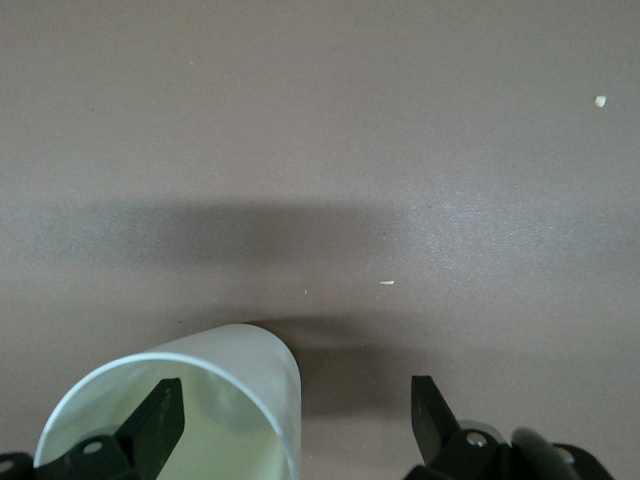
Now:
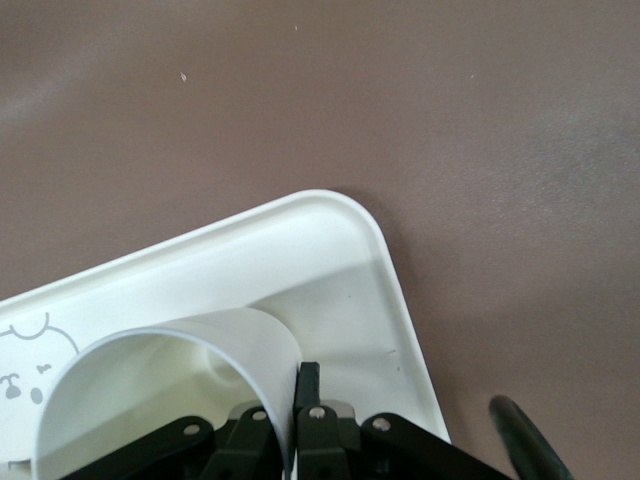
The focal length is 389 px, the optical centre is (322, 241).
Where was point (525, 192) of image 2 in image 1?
out of view
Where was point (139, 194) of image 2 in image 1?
out of view
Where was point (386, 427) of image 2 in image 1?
on the gripper
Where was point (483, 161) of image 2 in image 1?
out of view
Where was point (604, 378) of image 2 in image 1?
out of view
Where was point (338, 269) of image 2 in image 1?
out of view
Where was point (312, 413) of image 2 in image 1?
on the gripper
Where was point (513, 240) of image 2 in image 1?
out of view
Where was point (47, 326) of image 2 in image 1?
out of view
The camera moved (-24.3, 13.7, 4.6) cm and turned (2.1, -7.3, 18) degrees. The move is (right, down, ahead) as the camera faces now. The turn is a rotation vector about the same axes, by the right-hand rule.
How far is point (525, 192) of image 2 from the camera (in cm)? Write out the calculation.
Match in image 1: out of view, so can't triangulate
Estimated depth ≈ 17.3 cm
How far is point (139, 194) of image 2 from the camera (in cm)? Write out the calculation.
Match in image 1: out of view, so can't triangulate
Estimated depth ≈ 21.0 cm
